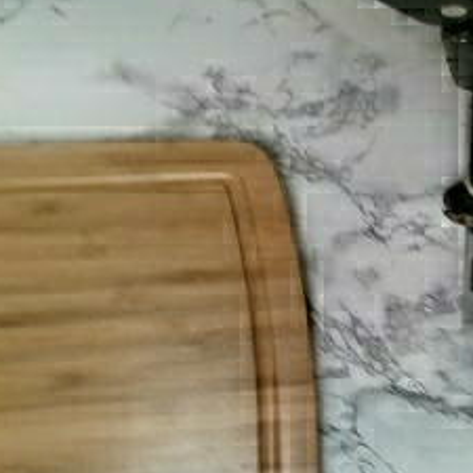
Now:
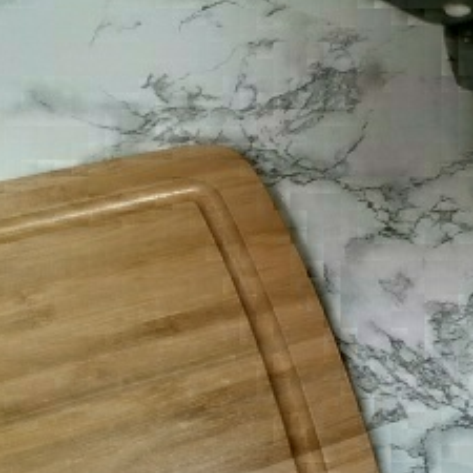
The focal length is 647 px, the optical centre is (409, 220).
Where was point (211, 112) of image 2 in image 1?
[252, 107]
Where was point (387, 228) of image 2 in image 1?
[370, 229]
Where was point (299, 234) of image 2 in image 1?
[299, 221]
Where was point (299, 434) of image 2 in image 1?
[265, 373]
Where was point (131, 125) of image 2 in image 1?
[188, 107]
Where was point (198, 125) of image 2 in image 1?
[241, 116]
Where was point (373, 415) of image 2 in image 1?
[324, 369]
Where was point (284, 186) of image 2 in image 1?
[298, 180]
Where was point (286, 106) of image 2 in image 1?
[314, 113]
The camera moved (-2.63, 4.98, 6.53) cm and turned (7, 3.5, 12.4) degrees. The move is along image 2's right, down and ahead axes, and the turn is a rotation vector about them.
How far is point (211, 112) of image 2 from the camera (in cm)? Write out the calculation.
Match in image 1: (252, 107)
Lens distortion: small
Corrected for the turn = (252, 107) rotated by (-7, -3.5, -12.4) degrees = (199, 226)
Shift in y = 226 - 112 = 114 px
Pixels from centre = 226 - 220 = 6 px
Depth = (focal length · move down - pixels from centre · move ahead) / shift = (647 · 4.98 - 6 · 6.53) / 114 = (3222.06 - 39.18) / 114 = 3182.88 / 114 = 27.9 cm
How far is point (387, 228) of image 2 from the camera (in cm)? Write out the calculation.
Match in image 1: (370, 229)
Lens distortion: small
Corrected for the turn = (370, 229) rotated by (-7, -3.5, -12.4) degrees = (341, 321)
Shift in y = 321 - 228 = 93 px
Pixels from centre = 321 - 220 = 101 px
Depth = (focal length · move down - pixels from centre · move ahead) / shift = (647 · 4.98 - 101 · 6.53) / 93 = (3222.06 - 659.53) / 93 = 2562.53 / 93 = 27.6 cm
